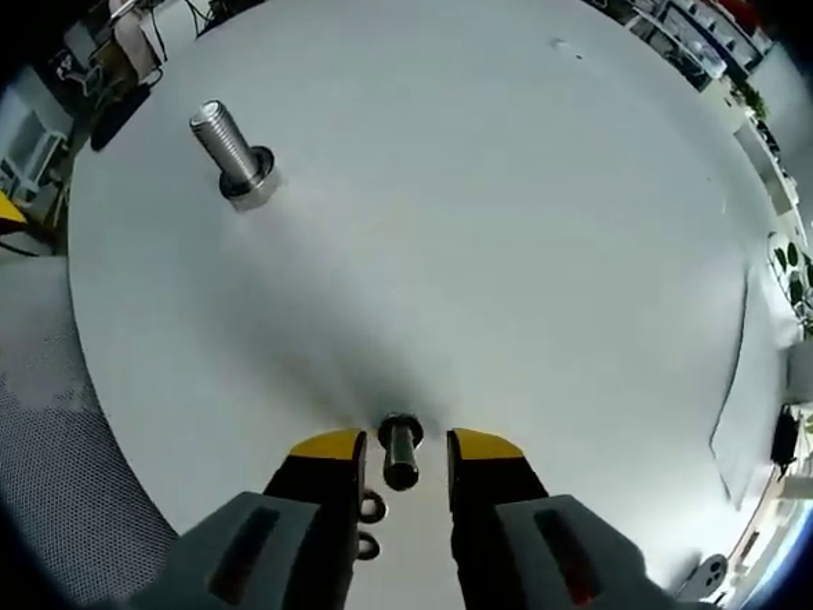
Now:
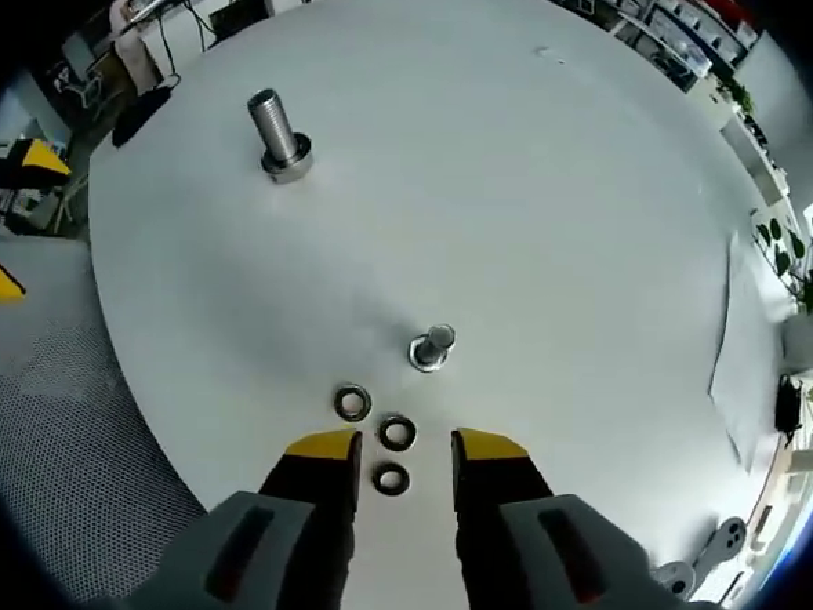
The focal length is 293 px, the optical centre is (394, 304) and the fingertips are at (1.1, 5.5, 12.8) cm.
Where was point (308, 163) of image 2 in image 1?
[273, 183]
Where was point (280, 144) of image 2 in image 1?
[237, 164]
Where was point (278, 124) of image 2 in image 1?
[230, 142]
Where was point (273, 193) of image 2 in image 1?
[238, 220]
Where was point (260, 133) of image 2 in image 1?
[210, 154]
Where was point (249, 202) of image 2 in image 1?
[211, 230]
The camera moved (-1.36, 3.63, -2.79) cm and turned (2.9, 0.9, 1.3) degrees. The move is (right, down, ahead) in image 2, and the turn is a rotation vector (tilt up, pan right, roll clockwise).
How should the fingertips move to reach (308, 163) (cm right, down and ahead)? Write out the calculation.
In image 1: (273, 183)
Lens distortion: noticeable, but triangulation still works here
With the camera's turn undone = (273, 183) rotated by (-2.9, -0.9, -1.3) degrees = (267, 202)
Shift in x = 267 − 308 = -41 px
Pixels from centre = 267 − 394 = -127 px
Depth = (focal length × move right − pixels from centre × move ahead) ÷ shift = (293 × (-1.36) − (-127) × (-2.79)) ÷ (-41) = (-398.48 − 354.33) ÷ (-41) = -752.81 ÷ (-41) = 18.4 cm
Right of the camera ≈ -6.1 cm
Down from the camera ≈ -10.1 cm
From the fingertips = (right, down, depth) − fingertips = (-6.1, -10.1, 18.4) − (1.1, 5.5, 12.8) = (-7.2, -15.6, 5.6) cm
Would closing now pinch that exact spot? no
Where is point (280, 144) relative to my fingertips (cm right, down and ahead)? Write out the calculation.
In image 1: (237, 164)
Lens distortion: too large to triangulate
Depth ≈ 15.3 cm
Right of the camera ≈ -7.1 cm
Down from the camera ≈ -10.1 cm
From the fingertips = (right, down, depth) − fingertips = (-7.1, -10.1, 15.3) − (1.1, 5.5, 12.8) = (-8.2, -15.6, 2.5) cm
Would closing now pinch that exact spot? no
